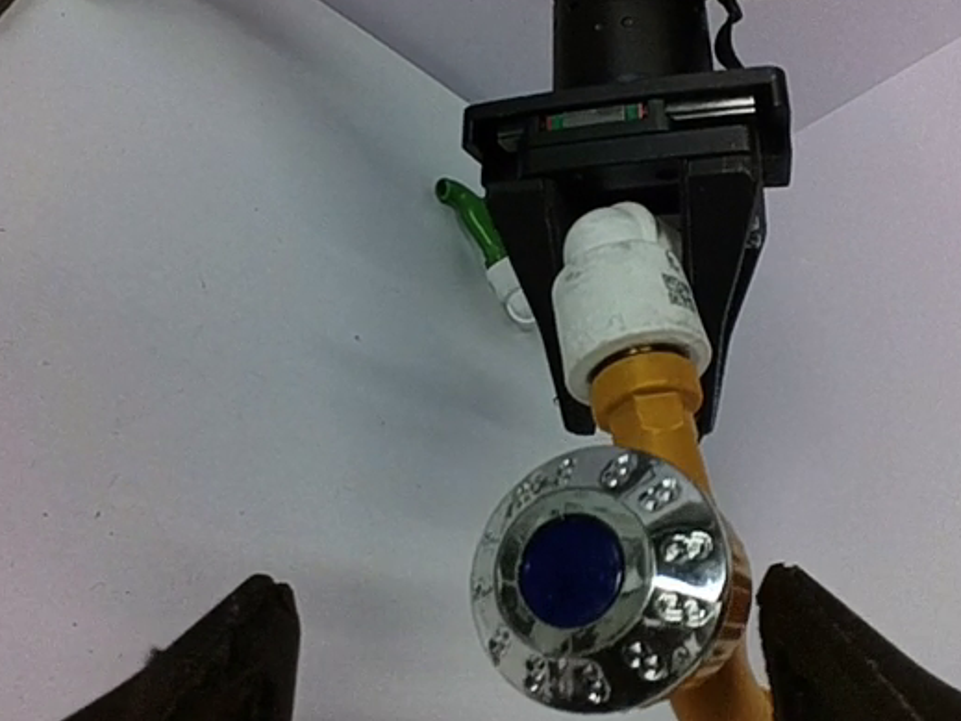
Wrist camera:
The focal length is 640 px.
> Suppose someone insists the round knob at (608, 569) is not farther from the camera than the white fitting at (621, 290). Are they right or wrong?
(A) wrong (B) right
B
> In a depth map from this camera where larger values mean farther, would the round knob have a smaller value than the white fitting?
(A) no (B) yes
B
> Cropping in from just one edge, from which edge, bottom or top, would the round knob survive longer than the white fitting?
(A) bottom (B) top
B
